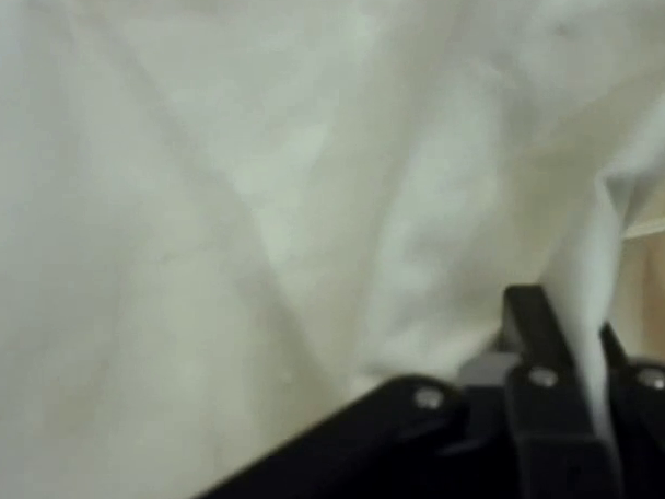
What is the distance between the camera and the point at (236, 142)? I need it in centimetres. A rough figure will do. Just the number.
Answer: 22
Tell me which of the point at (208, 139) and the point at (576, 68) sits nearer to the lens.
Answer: point at (576, 68)
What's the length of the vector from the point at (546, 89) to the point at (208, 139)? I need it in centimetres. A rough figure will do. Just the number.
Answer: 9
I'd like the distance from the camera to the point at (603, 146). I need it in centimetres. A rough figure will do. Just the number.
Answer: 18
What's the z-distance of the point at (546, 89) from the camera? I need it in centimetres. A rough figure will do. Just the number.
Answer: 19
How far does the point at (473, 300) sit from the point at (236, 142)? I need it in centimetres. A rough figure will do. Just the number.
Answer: 8
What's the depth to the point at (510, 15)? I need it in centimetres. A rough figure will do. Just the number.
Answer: 19
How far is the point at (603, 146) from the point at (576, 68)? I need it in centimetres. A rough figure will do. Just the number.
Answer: 2
